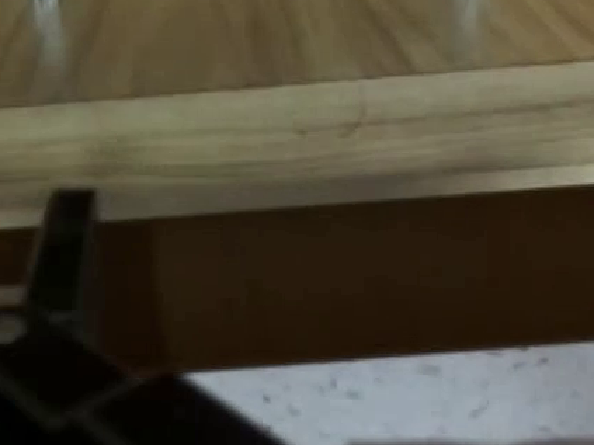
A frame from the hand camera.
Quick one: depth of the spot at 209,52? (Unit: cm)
19.3 centimeters
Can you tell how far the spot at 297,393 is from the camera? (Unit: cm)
18.3 centimeters
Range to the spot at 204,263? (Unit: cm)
30.3 centimeters
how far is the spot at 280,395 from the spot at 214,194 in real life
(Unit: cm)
3.7 centimeters
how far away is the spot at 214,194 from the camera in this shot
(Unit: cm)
18.4 centimeters
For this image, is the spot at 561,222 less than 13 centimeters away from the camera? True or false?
False
